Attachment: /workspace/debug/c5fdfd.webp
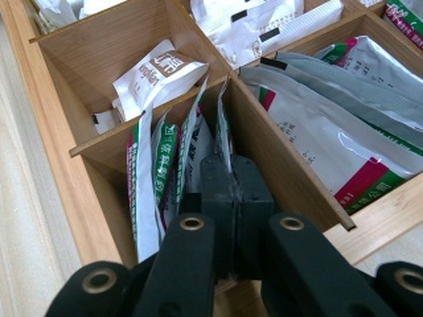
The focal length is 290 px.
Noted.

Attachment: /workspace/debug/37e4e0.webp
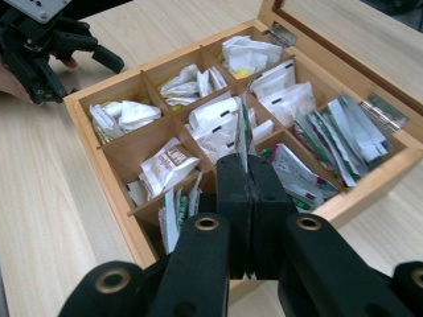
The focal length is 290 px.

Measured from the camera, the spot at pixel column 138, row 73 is 29.2 centimeters away.
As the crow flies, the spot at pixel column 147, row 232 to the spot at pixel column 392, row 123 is 22.2 centimeters.
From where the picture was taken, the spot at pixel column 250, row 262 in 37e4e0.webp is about 8.3 centimeters away.
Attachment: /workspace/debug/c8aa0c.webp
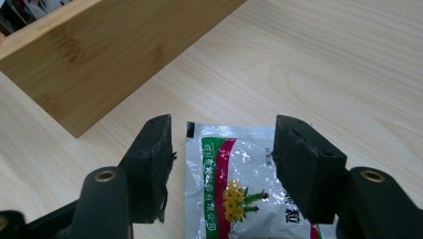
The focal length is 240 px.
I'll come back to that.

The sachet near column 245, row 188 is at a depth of 13.1 centimeters.
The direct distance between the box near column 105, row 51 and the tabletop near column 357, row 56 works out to 19.1 centimeters.
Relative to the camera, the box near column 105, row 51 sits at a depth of 14.4 centimeters.
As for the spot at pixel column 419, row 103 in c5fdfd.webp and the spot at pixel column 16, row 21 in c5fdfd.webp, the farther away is the spot at pixel column 16, row 21 in c5fdfd.webp.
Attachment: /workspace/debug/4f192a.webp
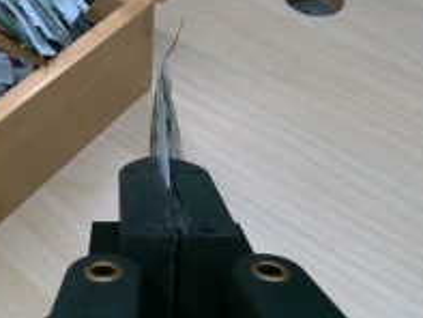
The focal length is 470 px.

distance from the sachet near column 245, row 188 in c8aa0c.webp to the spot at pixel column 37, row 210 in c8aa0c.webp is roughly 12.4 centimeters
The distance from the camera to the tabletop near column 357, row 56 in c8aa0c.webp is 19.9 centimeters.
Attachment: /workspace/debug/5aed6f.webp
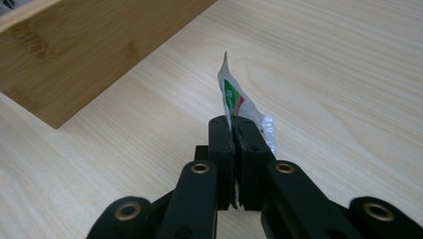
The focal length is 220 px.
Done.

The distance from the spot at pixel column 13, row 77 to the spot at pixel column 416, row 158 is 26.2 centimeters.
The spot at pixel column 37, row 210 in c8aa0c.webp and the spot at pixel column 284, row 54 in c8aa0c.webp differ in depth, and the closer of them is the spot at pixel column 37, row 210 in c8aa0c.webp.
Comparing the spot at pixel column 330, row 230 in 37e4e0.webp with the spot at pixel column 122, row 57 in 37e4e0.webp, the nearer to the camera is the spot at pixel column 330, row 230 in 37e4e0.webp.
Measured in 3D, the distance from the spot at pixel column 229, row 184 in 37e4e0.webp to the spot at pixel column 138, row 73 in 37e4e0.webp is 23.8 centimeters.
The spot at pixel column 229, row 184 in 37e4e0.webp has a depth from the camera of 8.8 centimeters.
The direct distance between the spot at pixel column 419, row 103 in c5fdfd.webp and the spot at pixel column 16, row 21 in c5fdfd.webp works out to 18.3 centimeters.
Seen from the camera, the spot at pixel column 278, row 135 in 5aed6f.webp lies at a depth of 16.0 centimeters.
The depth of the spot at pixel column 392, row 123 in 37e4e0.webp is 23.7 centimeters.
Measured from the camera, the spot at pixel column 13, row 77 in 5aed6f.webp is 12.4 centimeters away.
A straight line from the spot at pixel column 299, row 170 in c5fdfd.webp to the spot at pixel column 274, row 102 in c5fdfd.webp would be 3.5 centimeters long.
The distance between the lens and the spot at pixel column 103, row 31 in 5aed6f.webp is 15.3 centimeters.
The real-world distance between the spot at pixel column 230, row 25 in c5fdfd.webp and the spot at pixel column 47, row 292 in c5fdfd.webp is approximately 17.3 centimeters.
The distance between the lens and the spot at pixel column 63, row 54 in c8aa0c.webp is 12.4 centimeters.
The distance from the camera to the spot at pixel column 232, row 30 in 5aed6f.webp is 21.9 centimeters.
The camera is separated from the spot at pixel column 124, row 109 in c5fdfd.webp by 15.2 centimeters.
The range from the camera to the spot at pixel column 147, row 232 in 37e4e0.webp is 23.0 centimeters.
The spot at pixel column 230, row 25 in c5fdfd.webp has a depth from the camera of 14.4 centimeters.
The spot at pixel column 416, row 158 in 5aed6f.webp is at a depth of 14.9 centimeters.
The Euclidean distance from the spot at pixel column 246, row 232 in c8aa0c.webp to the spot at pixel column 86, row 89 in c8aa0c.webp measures 12.6 centimeters.
